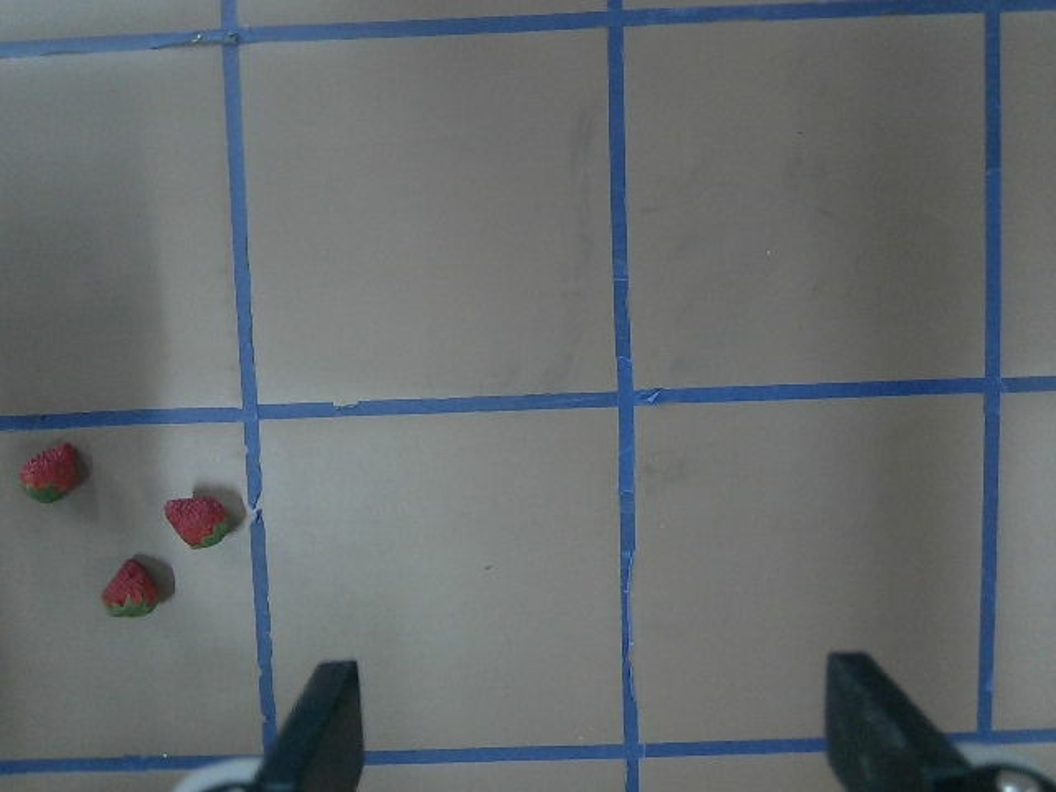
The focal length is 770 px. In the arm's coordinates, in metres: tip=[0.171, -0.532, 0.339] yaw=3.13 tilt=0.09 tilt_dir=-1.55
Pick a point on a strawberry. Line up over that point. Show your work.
Strawberry: pixel (50, 474)
Where the gripper would land: (557, 479)
Gap right in the image ≈ -0.320 m
Gap up in the image ≈ 0.011 m
Image right, in the arm's axes = (cos(yaw), sin(yaw)) = (cos(3.13), sin(3.13)) = (-1.000, 0.012)
Image up, in the arm's axes = (-sin(yaw), cos(yaw)) = (-0.012, -1.000)
Move = gap right × image right + gap up × image up = -0.320 × (-1.000, 0.012) + 0.011 × (-0.012, -1.000) = (0.320, -0.015) m
New position = tip + move = (0.171, -0.532) + (0.320, -0.015) = (0.491, -0.547) m
Distance to move = √(0.320² + (-0.015)²) = 0.320 m
Already lined up (within 0.02 m)? 0.320 ≥ 0.02, so no
